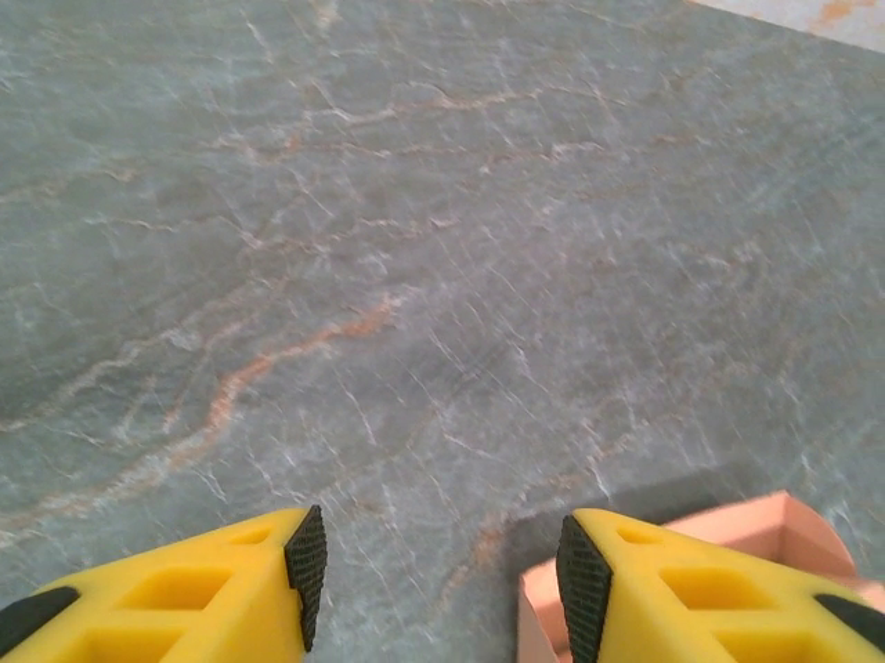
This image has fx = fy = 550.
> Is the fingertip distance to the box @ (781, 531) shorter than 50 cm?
Yes
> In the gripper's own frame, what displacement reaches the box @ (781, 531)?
15.9 cm right, then 12.2 cm down, then 12.0 cm forward
